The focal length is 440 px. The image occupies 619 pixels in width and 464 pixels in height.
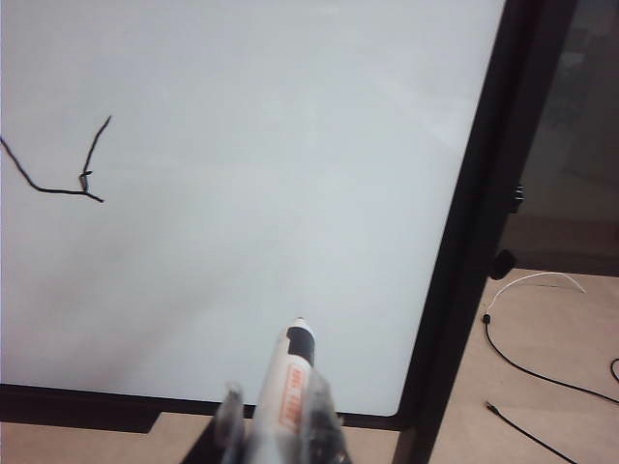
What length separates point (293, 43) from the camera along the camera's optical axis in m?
0.27

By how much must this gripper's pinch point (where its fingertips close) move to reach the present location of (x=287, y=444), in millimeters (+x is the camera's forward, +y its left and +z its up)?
(-3, -3, -8)

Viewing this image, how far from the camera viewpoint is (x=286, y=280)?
340 mm

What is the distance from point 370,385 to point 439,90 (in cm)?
24.8

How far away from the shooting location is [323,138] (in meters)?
0.29

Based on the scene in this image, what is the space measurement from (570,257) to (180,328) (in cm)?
226.0

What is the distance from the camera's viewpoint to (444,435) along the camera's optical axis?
47.24 inches

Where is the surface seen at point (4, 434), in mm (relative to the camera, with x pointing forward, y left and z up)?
(1050, 748, -491)

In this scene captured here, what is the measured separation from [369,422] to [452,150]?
0.26m

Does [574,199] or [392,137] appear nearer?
[392,137]

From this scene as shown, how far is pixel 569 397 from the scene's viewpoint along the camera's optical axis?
4.555ft

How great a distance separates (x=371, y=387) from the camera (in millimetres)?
385

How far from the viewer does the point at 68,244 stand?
326 millimetres

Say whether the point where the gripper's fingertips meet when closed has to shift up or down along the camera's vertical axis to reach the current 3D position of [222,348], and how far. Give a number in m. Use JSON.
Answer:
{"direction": "down", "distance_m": 0.061}

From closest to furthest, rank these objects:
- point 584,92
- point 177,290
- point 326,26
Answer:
point 326,26
point 177,290
point 584,92

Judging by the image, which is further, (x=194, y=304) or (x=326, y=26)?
(x=194, y=304)

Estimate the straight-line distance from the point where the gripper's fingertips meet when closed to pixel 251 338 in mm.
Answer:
275

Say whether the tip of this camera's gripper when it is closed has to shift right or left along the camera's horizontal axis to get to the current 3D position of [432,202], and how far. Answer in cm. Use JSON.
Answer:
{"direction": "right", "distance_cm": 9.3}

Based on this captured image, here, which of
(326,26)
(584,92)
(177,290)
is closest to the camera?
(326,26)

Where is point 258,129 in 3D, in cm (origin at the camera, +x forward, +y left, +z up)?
(29.2, 3.7, 6.7)

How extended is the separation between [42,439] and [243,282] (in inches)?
40.79

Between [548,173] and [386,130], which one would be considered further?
[548,173]

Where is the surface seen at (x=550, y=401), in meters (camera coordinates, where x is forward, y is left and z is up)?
(1.361, -0.726, -0.527)

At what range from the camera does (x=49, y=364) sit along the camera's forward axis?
37.2 cm

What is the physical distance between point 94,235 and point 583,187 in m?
2.19

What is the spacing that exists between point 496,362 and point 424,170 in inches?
55.35

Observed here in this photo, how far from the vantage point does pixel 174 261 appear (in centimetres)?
33.3
